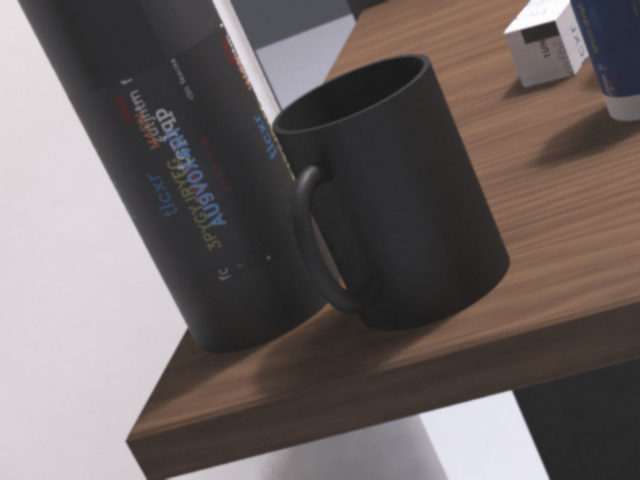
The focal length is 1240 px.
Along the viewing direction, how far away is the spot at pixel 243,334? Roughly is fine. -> 0.65 meters
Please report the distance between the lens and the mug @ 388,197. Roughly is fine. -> 0.56 meters
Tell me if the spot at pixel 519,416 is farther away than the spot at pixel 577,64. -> yes
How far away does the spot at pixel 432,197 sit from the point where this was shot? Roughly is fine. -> 0.57 meters
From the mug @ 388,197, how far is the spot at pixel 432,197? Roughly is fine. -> 0.02 meters
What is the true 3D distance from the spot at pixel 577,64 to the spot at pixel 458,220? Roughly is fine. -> 0.29 meters
